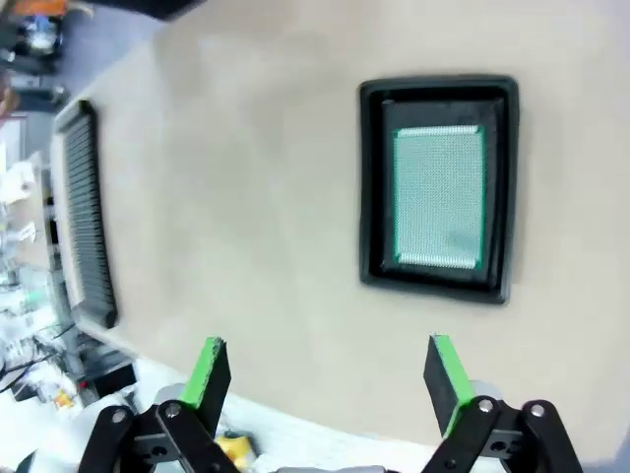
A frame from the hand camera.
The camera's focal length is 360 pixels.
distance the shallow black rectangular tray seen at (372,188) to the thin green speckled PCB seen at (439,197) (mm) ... 60
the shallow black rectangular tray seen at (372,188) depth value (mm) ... 312
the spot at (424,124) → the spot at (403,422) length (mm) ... 316
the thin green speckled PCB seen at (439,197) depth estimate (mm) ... 296
